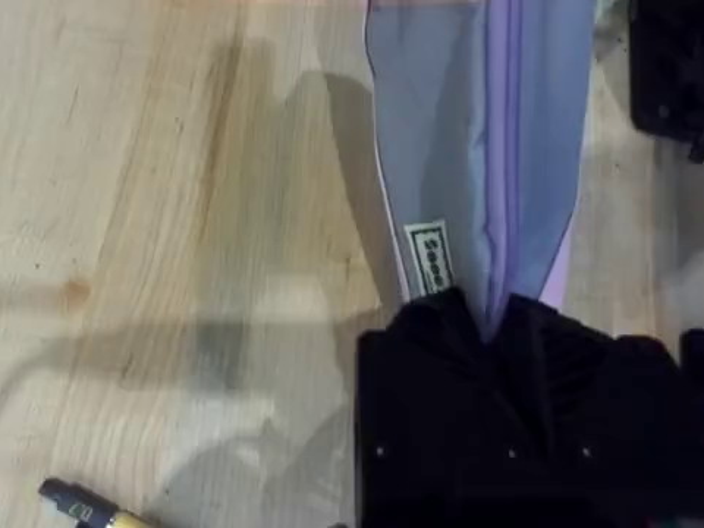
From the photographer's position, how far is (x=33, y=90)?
266 millimetres

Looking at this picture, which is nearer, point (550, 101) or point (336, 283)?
point (550, 101)

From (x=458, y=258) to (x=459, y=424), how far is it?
67 millimetres

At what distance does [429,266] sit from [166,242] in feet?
0.451

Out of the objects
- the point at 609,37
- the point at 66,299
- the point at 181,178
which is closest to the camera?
the point at 66,299

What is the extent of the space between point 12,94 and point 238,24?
0.399ft

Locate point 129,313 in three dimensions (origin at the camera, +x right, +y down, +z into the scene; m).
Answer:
(-0.105, 0.023, 0.250)

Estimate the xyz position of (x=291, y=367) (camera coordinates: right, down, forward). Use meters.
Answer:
(-0.030, 0.050, 0.259)

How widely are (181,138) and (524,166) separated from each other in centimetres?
17.9

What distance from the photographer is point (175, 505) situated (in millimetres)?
234

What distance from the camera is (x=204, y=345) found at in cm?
25.4

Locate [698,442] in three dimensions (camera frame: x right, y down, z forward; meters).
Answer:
(0.080, 0.041, 0.124)

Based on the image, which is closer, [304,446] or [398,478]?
[398,478]

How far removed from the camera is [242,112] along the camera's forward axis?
287 millimetres

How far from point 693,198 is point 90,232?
1.145 feet

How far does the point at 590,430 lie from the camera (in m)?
0.127

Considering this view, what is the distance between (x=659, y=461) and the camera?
119 millimetres

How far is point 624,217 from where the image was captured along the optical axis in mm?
322

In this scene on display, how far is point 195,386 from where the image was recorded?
248 millimetres

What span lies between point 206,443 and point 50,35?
0.221 m

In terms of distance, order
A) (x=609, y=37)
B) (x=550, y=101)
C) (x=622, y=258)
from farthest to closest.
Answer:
1. (x=609, y=37)
2. (x=622, y=258)
3. (x=550, y=101)

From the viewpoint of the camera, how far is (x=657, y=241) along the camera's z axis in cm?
32.3

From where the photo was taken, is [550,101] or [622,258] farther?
[622,258]
